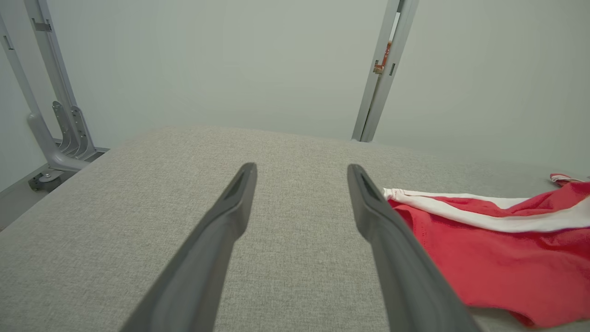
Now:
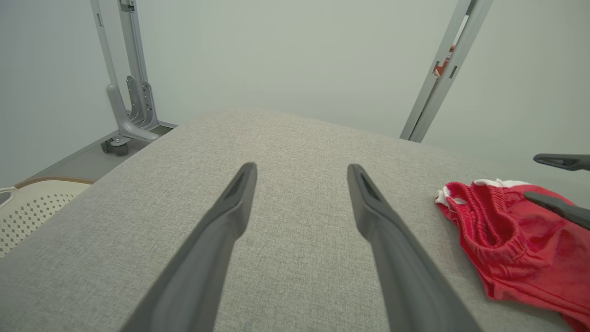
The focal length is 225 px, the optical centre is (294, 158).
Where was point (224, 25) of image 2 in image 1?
[155, 38]
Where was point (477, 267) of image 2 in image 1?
hidden
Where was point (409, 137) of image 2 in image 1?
[360, 137]
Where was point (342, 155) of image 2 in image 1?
[283, 168]
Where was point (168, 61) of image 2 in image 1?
[97, 80]
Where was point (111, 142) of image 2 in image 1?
[40, 178]
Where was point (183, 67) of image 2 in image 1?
[115, 86]
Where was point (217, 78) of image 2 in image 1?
[155, 95]
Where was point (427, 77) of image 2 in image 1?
[369, 76]
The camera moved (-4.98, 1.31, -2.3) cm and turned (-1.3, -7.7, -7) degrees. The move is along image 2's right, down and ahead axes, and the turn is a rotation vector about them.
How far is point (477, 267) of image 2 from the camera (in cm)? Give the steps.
Same point in image 1: hidden, so can't triangulate
Depth ≈ 20.7 cm
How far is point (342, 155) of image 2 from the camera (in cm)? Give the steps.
Same point in image 1: (283, 168)
Lens distortion: small
With the camera's turn undone = (283, 168) rotated by (1.3, 7.7, 7) degrees = (312, 163)
Disparity in x = 312 - 342 = -30 px
Pixels from centre = 312 - 294 = 18 px
Depth = (focal length · move right - pixels from centre · move ahead) / disparity = (225 · (-4.98) - 18 · (-2.3)) / (-30) = (-1120.5 - (-41.4)) / (-30) = -1079.1 / (-30) = 36.0 cm
